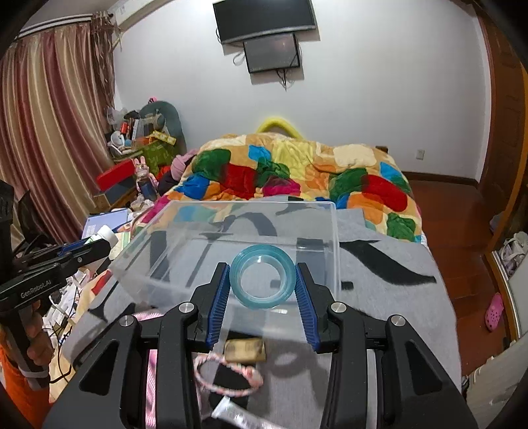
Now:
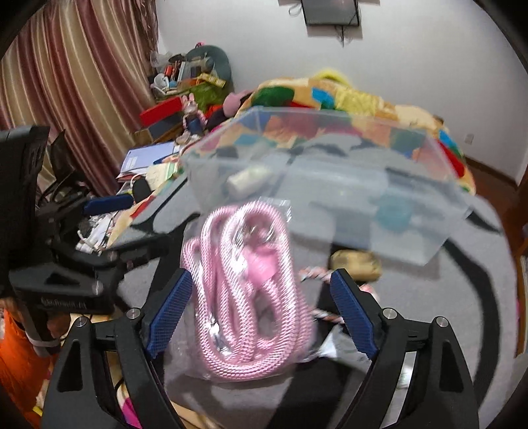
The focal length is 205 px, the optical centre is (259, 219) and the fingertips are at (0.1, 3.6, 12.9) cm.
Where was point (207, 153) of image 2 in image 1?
[134, 252]
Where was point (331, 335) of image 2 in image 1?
[219, 404]
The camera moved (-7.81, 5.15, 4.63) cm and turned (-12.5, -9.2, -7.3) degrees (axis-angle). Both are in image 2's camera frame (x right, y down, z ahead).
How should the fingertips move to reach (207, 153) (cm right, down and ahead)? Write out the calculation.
Same point in image 1: (134, 252)
Lens distortion: too large to triangulate
Depth ≈ 20.9 cm
Right of the camera ≈ -5.7 cm
Down from the camera ≈ -7.2 cm
From the fingertips = (right, down, depth) - fingertips = (-5.7, -7.2, 20.9) - (0.1, 3.6, 12.9) = (-5.8, -10.8, 8.0) cm
Between the fingers? no
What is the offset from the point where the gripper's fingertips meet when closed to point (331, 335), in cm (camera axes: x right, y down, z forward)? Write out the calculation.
Same point in image 1: (219, 404)
Lens distortion: too large to triangulate
Depth ≈ 11.4 cm
Right of the camera ≈ 4.8 cm
Down from the camera ≈ 7.7 cm
From the fingertips = (right, down, depth) - fingertips = (4.8, 7.7, 11.4) - (0.1, 3.6, 12.9) = (4.7, 4.1, -1.5) cm
Between the fingers? no
